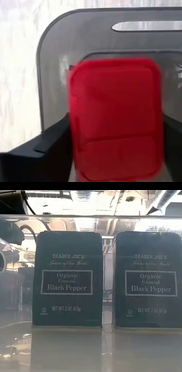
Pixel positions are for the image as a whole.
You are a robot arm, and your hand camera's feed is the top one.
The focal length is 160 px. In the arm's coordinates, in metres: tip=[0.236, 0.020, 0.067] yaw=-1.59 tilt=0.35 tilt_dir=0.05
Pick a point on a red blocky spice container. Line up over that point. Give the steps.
Red blocky spice container: at (114, 101)
Where the gripper would land: (115, 121)
Gap right in the image ≈ -0.002 m
Gap up in the image ≈ 0.014 m
Image right, in the arm's axes = (cos(yaw), sin(yaw)) = (cos(-1.59), sin(-1.59)) = (-0.019, -1.000)
Image up, in the arm's axes = (-sin(yaw), cos(yaw)) = (1.000, -0.019)
Move = gap right × image right + gap up × image up = -0.002 × (-0.019, -1.000) + 0.014 × (1.000, -0.019) = (0.014, 0.002) m
Target = tip + move = (0.236, 0.020) + (0.014, 0.002) = (0.250, 0.022) m
Distance to move = √(0.014² + 0.002²) = 0.014 m
Lined up to begin with (within 0.02 m)? 0.014 < 0.02, so yes
